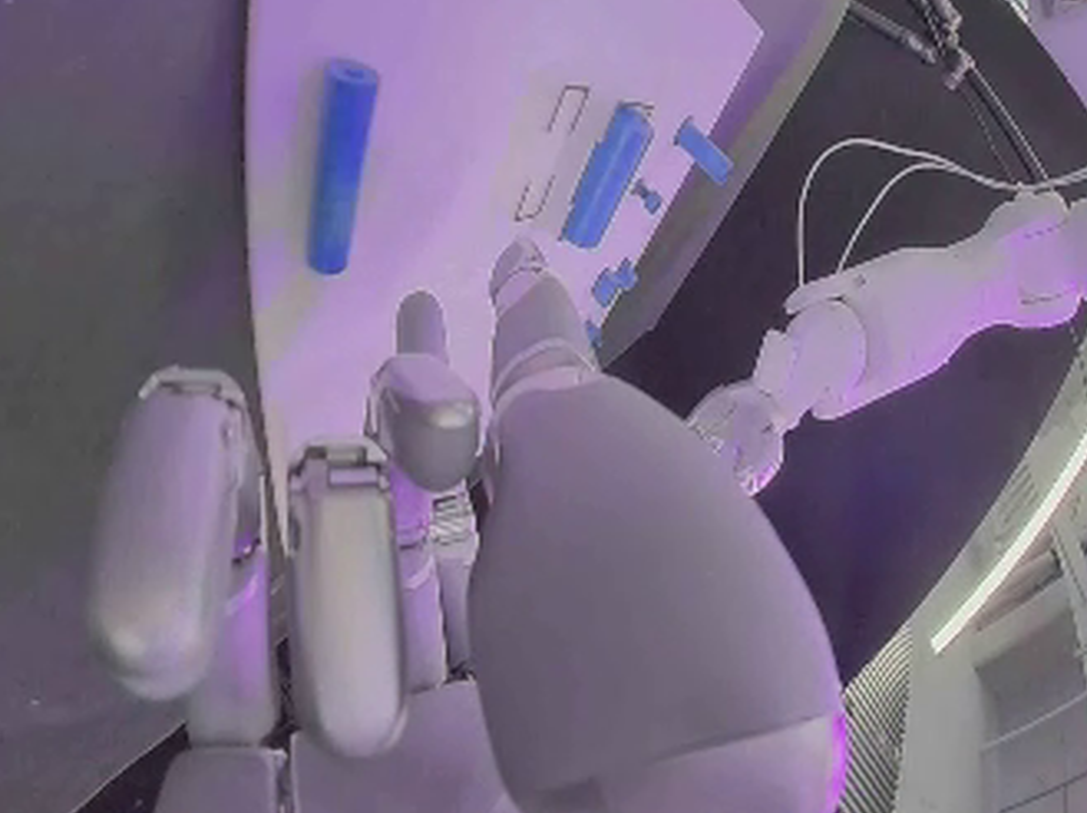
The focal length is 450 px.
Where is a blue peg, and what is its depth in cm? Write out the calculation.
Position in the image: (341, 166)
Edge pixels: (331, 273), (352, 60)
Size in pixels = √((352 - 331)² + (273 - 60)²) = 214 px
Real size ≈ 5.0 cm
Depth = focal length · real size / size in pixels = 450 · 5.0 / 214 = 10.5 cm
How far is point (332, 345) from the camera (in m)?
0.17
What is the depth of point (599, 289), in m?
0.36
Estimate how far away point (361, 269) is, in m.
0.16
